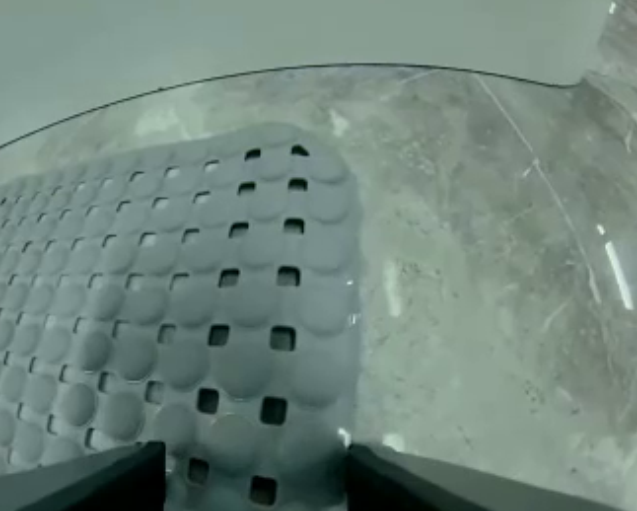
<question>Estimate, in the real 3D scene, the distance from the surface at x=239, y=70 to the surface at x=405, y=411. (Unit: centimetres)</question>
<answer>27.2</answer>
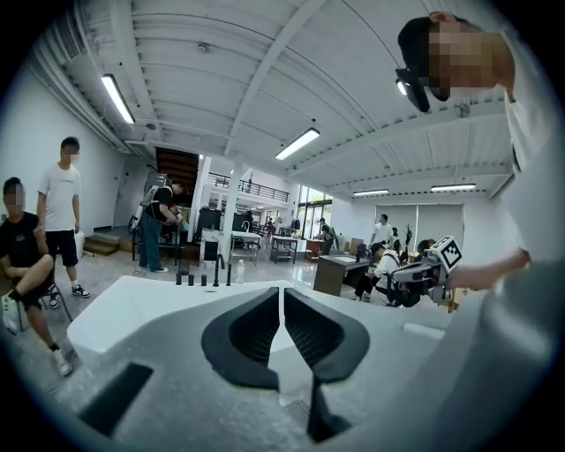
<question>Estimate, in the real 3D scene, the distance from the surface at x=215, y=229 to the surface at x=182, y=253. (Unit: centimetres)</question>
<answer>102.9</answer>
